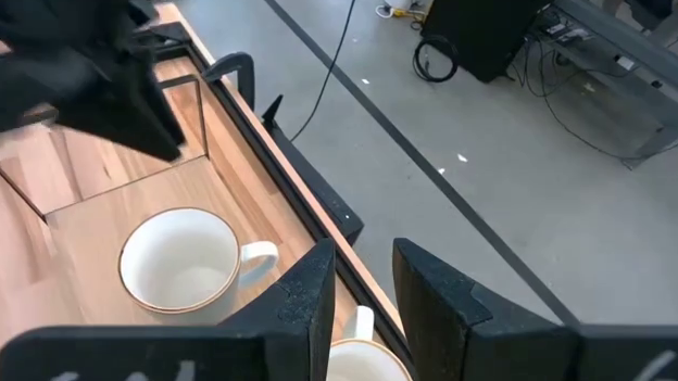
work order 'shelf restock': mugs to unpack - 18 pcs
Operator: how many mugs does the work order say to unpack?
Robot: 18 pcs
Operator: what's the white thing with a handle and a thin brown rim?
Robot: a mug
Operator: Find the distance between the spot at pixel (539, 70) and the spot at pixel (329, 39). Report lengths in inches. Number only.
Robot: 57.9
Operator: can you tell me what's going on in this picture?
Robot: a black gripper is held over a wooden surface with white mugs on it, with a grey floor and some cables off to the side.
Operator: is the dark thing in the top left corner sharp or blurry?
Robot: a bit blurry
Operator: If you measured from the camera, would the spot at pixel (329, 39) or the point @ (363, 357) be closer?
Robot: point @ (363, 357)
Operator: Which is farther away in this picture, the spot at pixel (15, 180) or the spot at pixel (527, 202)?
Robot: spot at pixel (527, 202)
